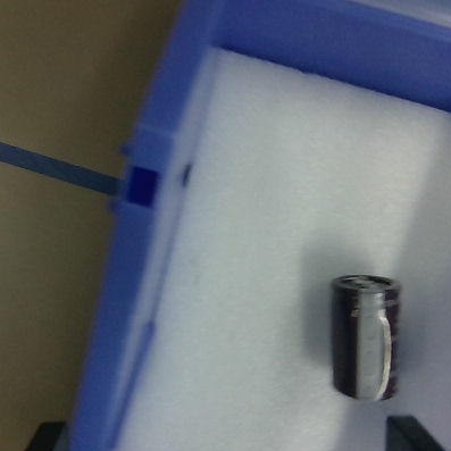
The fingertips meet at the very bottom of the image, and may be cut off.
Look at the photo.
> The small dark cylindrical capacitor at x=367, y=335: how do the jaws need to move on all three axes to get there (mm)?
76 mm right, then 2 mm up, then 95 mm forward.
